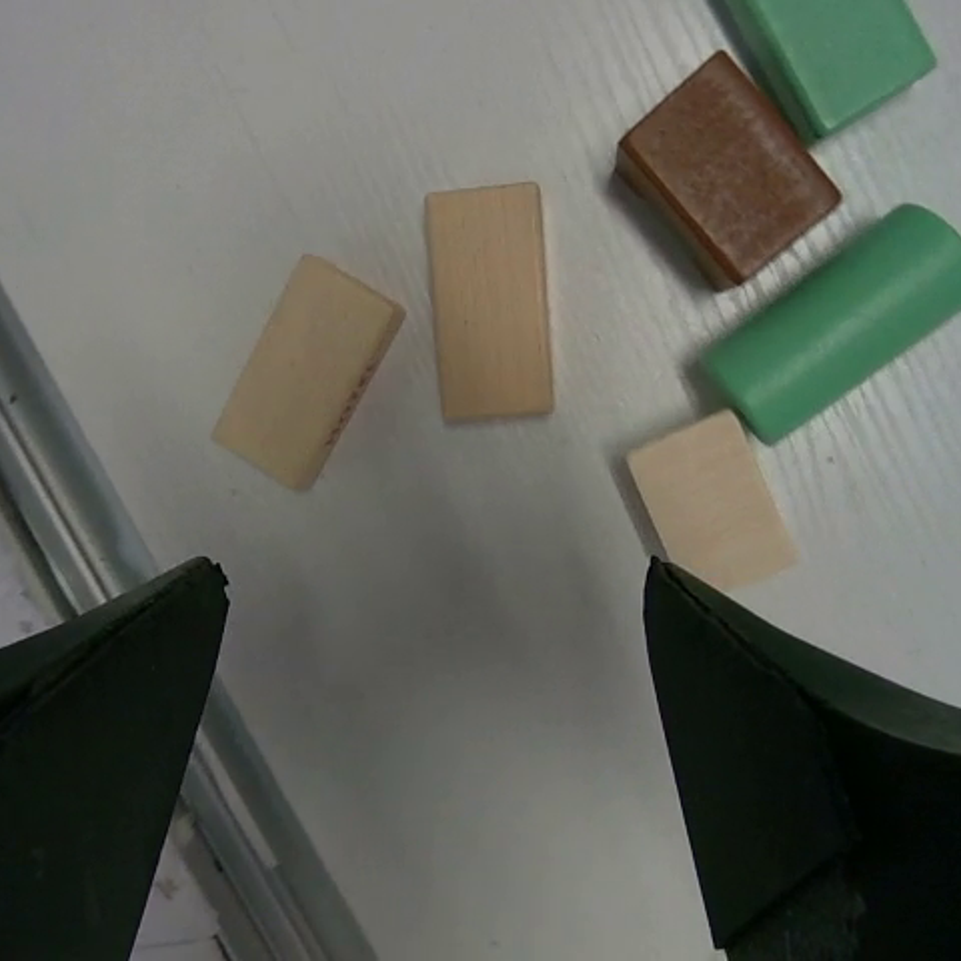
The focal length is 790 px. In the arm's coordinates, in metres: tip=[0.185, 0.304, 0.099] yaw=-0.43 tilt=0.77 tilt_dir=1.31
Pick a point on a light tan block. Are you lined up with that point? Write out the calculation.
Light tan block: at (485, 229)
Going straight down, the gripper lands at: (488, 513)
Offset right in the image ≈ 0.000 m
Offset up in the image ≈ 0.077 m
Image right, in the arm's axes = (cos(yaw), sin(yaw)) = (cos(-0.43), sin(-0.43)) = (0.909, -0.417)
Image up, in the arm's axes = (-sin(yaw), cos(yaw)) = (0.417, 0.909)
Move = offset right × image right + offset up × image up = 0.000 × (0.909, -0.417) + 0.077 × (0.417, 0.909) = (0.032, 0.070) m
Goal = tip + move = (0.185, 0.304) + (0.032, 0.070) = (0.217, 0.374) m
Distance to move = √(0.032² + 0.070²) = 0.077 m
Lined up (within 0.02 m)? 0.077 ≥ 0.02, so no
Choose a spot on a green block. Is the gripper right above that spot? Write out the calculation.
Green block: at (907, 275)
Going straight down, the gripper lands at: (488, 513)
Offset right in the image ≈ 0.100 m
Offset up in the image ≈ 0.063 m
Image right, in the arm's axes = (cos(yaw), sin(yaw)) = (cos(-0.43), sin(-0.43)) = (0.909, -0.417)
Image up, in the arm's axes = (-sin(yaw), cos(yaw)) = (0.417, 0.909)
Move = offset right × image right + offset up × image up = 0.100 × (0.909, -0.417) + 0.063 × (0.417, 0.909) = (0.117, 0.016) m
Goal = tip + move = (0.185, 0.304) + (0.117, 0.016) = (0.302, 0.320) m
Distance to move = √(0.117² + 0.016²) = 0.118 m
Lined up (within 0.02 m)? 0.118 ≥ 0.02, so no
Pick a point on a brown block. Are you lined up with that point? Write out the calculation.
Brown block: at (715, 155)
Going straight down, the gripper lands at: (488, 513)
Offset right in the image ≈ 0.055 m
Offset up in the image ≈ 0.089 m
Image right, in the arm's axes = (cos(yaw), sin(yaw)) = (cos(-0.43), sin(-0.43)) = (0.909, -0.417)
Image up, in the arm's axes = (-sin(yaw), cos(yaw)) = (0.417, 0.909)
Move = offset right × image right + offset up × image up = 0.055 × (0.909, -0.417) + 0.089 × (0.417, 0.909) = (0.087, 0.058) m
Goal = tip + move = (0.185, 0.304) + (0.087, 0.058) = (0.272, 0.362) m
Distance to move = √(0.087² + 0.058²) = 0.105 m
Lined up (within 0.02 m)? 0.105 ≥ 0.02, so no
